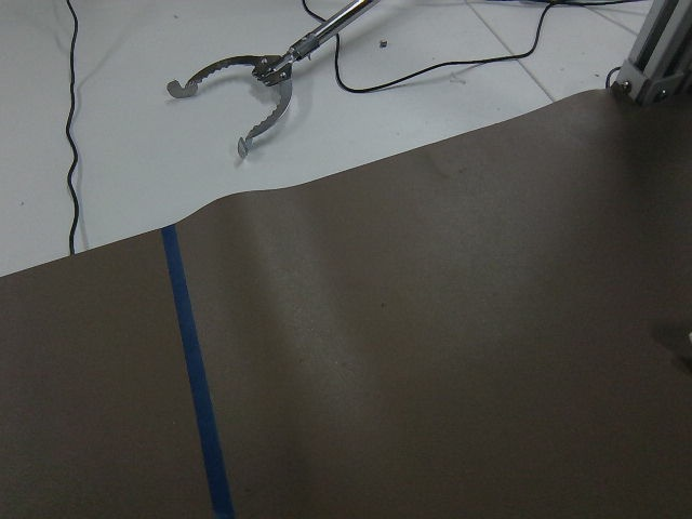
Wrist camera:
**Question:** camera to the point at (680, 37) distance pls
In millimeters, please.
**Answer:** ~346 mm

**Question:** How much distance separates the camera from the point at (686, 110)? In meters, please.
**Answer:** ~0.39 m

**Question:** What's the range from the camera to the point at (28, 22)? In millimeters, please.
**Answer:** ~707 mm

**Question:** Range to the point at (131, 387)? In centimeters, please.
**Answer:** ~30 cm

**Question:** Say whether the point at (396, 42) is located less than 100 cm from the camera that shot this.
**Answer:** yes

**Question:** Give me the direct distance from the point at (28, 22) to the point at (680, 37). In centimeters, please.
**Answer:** ~79 cm

